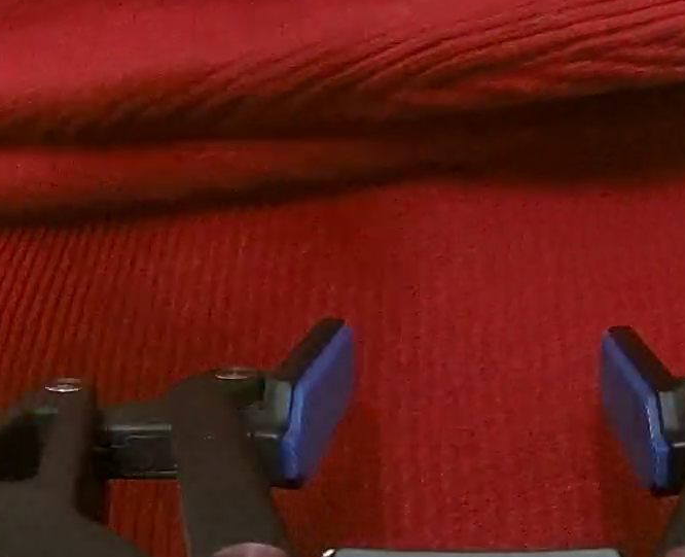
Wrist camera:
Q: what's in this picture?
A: A wrist-camera style view of a gripper with two separated fingers over a piece of red ribbed cloth, which is bunched into folds toward the top.
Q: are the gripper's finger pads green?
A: No, the pads are blue.
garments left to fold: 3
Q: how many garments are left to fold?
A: There are 3 garments left to fold.
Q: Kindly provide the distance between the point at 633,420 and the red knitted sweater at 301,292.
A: around 5.2 in
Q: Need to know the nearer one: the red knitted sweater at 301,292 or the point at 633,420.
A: the point at 633,420
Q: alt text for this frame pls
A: Open gripper above ribbed red fabric with folds across the top.
